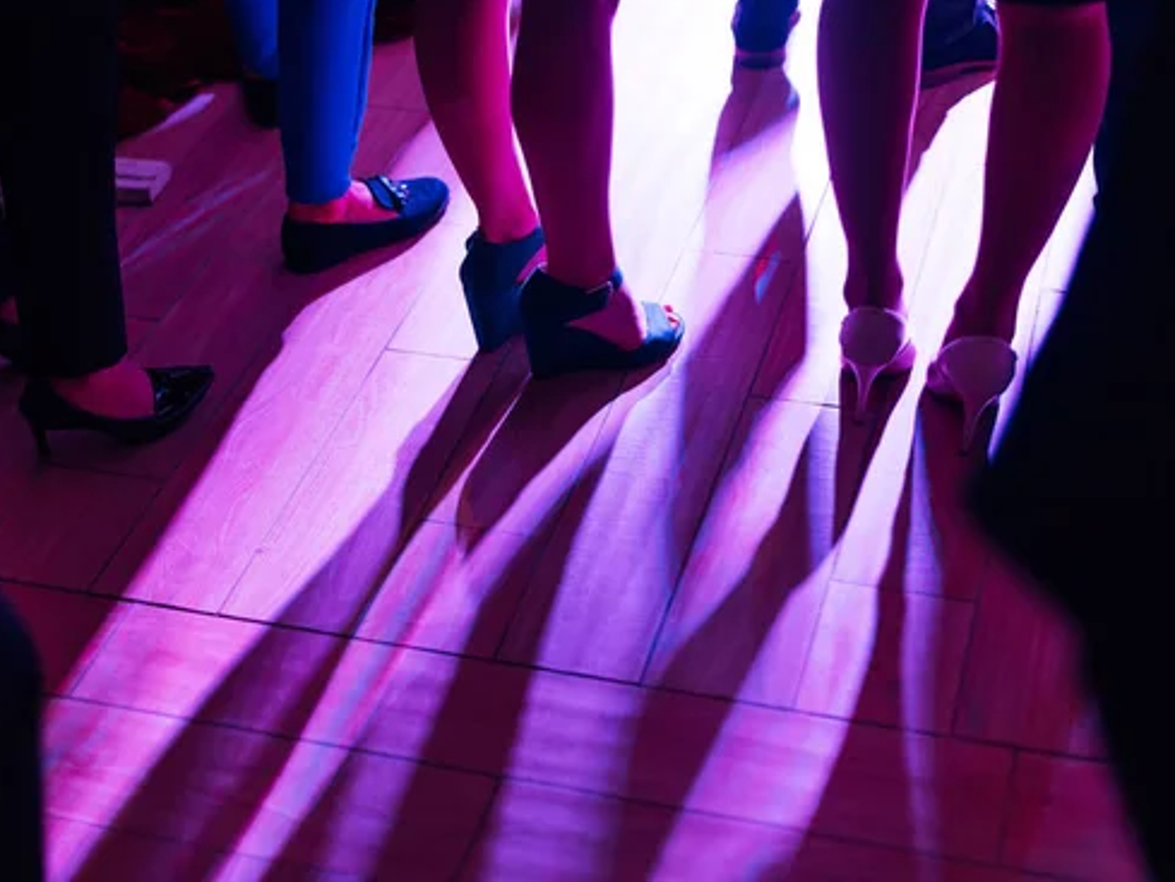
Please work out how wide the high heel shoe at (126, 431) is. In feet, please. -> Around 0.3 feet across.
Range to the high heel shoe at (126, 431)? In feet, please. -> The camera is 10.4 feet from the high heel shoe at (126, 431).
